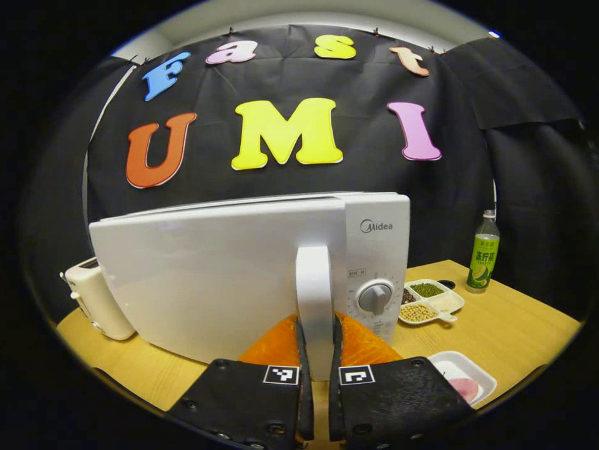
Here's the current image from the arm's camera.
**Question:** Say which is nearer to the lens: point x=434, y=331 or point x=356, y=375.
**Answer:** point x=356, y=375

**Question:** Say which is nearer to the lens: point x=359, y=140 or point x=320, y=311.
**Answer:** point x=320, y=311

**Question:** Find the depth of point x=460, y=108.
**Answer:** 47.7 cm

